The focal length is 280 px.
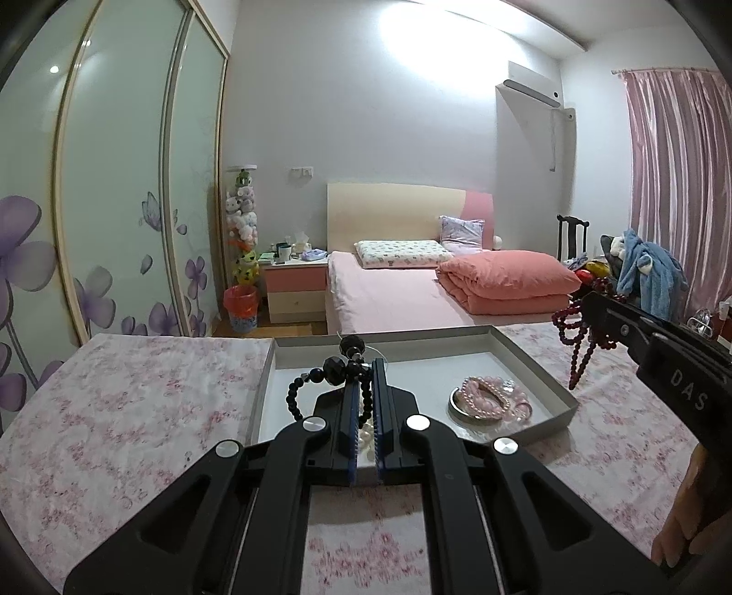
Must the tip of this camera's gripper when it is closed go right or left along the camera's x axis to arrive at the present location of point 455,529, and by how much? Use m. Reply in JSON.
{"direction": "right", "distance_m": 0.019}

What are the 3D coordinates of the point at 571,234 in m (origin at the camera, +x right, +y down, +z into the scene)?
(1.985, -0.609, 2.140)

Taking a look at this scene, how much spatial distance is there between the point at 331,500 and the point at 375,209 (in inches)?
85.69

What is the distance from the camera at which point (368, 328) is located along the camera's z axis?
3.747 feet

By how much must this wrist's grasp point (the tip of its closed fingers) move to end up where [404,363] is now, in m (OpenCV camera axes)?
(0.054, 0.054, 0.241)

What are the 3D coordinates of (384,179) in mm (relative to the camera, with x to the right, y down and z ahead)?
(164, -971, 2181)

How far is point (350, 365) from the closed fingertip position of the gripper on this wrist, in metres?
0.02

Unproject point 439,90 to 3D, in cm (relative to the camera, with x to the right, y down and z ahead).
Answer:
(66.4, -184.7, 196.1)

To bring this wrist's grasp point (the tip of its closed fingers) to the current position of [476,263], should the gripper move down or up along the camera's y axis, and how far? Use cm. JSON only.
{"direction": "up", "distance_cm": 20.1}

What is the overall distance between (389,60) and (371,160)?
1.00 metres

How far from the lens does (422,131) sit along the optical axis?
6.844 feet

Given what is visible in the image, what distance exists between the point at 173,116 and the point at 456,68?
7.820ft

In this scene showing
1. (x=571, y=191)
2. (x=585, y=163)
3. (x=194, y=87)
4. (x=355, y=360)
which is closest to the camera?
(x=355, y=360)

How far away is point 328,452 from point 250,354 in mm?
347

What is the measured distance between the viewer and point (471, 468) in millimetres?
63

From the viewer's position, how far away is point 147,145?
0.90m

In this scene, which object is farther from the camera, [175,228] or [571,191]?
[571,191]

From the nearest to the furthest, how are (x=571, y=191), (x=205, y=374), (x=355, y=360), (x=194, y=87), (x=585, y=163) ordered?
1. (x=355, y=360)
2. (x=205, y=374)
3. (x=194, y=87)
4. (x=585, y=163)
5. (x=571, y=191)

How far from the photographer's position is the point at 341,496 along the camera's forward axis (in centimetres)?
18.6

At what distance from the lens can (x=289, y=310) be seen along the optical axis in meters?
2.04

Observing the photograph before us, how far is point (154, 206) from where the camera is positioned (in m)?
1.08

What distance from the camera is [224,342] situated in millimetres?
403

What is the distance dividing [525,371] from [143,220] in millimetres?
1499

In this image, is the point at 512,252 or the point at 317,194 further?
the point at 317,194

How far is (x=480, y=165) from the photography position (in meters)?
2.26

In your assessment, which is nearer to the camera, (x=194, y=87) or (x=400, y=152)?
(x=194, y=87)

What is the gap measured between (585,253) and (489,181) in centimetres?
117.1
